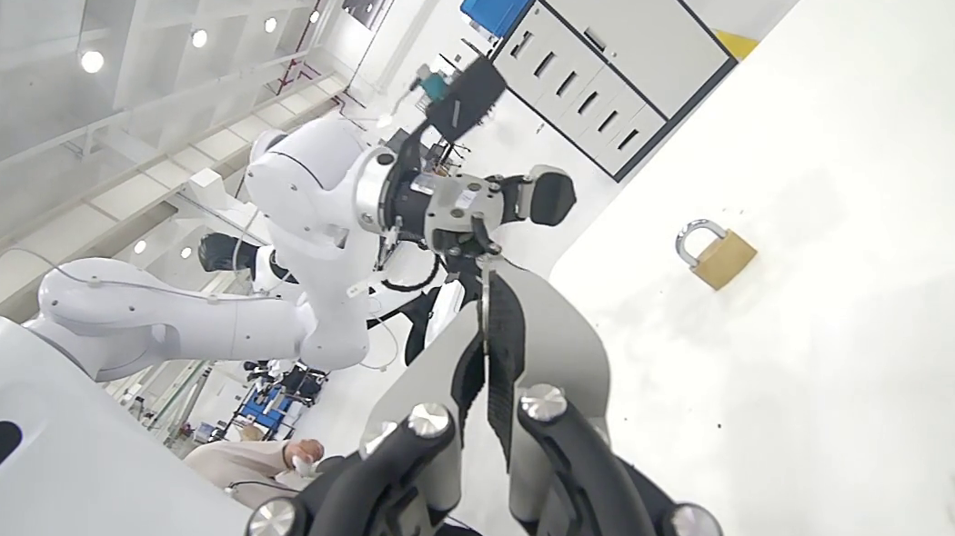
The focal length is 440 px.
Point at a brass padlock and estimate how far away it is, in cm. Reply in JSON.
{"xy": [726, 253], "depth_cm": 34.3}
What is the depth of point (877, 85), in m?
0.316
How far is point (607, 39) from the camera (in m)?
1.770
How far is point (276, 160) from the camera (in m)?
0.358
